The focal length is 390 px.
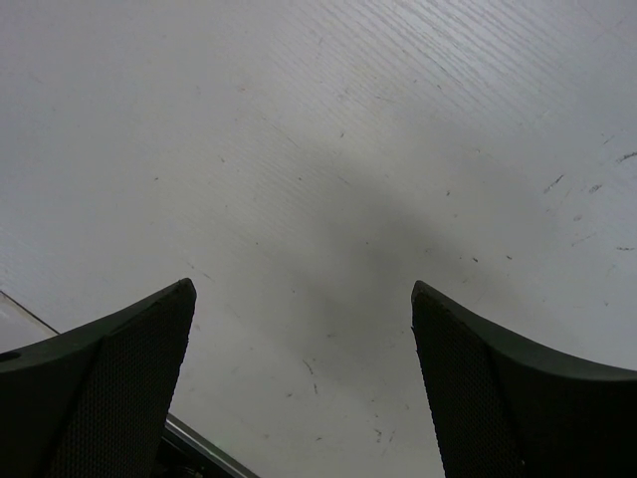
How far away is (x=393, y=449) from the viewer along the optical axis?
34.2cm

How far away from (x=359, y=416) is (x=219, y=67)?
301mm

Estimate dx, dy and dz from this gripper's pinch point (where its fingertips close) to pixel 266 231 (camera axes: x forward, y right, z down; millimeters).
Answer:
(152, -34, -27)

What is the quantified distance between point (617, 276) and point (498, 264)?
0.250ft

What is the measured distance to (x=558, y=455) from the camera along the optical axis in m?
0.061

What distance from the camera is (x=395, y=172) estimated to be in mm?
268

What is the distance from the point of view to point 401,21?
23.9 centimetres

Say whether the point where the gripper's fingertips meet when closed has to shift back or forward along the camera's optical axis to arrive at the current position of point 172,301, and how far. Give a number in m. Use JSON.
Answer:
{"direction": "back", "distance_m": 0.023}

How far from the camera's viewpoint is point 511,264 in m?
0.271

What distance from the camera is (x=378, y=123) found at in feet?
0.853

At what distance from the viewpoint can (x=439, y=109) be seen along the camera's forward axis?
0.819 ft

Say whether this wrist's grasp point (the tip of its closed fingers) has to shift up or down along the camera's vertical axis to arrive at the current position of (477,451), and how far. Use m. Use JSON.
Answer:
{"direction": "down", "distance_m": 0.029}

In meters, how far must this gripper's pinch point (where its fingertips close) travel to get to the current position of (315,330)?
0.179

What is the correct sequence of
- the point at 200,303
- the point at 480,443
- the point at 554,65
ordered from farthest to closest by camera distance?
the point at 200,303
the point at 554,65
the point at 480,443

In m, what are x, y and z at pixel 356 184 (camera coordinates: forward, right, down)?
(0.276, 0.027, -0.043)

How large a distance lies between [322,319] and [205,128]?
6.76 inches

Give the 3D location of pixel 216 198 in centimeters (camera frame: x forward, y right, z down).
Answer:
(30.1, -7.9, -3.6)

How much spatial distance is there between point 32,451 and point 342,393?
0.290 m

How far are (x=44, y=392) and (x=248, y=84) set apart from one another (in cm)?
24.4

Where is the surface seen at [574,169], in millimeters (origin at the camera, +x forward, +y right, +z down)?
(244, 162, -48)

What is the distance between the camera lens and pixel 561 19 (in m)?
0.222

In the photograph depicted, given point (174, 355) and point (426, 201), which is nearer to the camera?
point (174, 355)

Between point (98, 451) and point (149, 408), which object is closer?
point (98, 451)

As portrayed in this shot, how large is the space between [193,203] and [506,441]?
27.9cm

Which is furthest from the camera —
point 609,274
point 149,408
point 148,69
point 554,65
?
point 148,69

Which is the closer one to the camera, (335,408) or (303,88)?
(303,88)

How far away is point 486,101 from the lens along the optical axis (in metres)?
0.243
